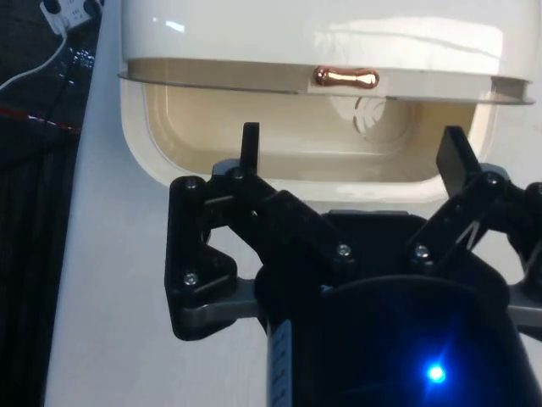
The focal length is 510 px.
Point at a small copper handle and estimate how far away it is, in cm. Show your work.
Pixel: (364, 78)
Opposite edges: (313, 76), (378, 79)
Size in the image = sqrt((378 - 313)^2 + (79 - 76)^2) = 65 px
Physical size ≈ 4.4 cm
Depth = focal length * physical size / size in the image = 510 * 4.4 / 65 = 34.5 cm
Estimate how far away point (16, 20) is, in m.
1.317
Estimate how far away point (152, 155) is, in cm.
47.9
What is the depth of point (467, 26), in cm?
34.6
